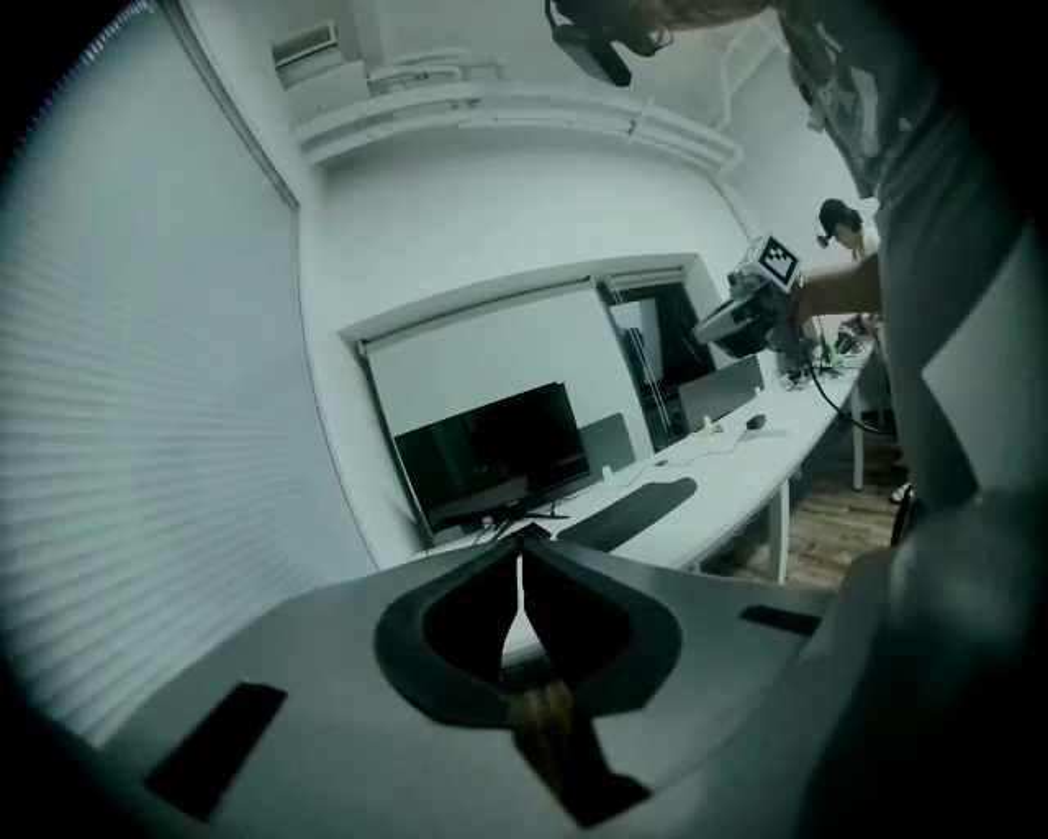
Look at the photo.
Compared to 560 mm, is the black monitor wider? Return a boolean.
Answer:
false
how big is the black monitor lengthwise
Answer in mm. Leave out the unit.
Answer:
614
